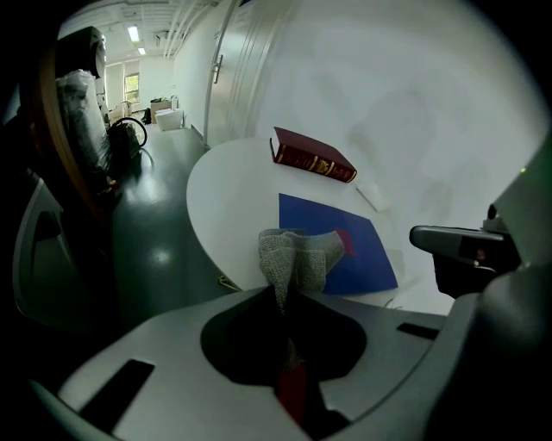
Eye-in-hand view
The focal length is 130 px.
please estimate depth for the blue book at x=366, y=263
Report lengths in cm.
It's roughly 17.4 centimeters from the lens.
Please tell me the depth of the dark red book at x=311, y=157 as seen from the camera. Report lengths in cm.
Somewhere near 27.0 centimeters.
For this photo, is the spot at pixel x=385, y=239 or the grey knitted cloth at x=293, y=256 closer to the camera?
The grey knitted cloth at x=293, y=256.
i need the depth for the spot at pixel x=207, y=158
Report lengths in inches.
Depth: 8.7 inches.
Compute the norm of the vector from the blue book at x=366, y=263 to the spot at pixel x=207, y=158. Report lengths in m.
Roughly 0.339 meters in a straight line.
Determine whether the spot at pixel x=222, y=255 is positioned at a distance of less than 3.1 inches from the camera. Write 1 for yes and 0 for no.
0
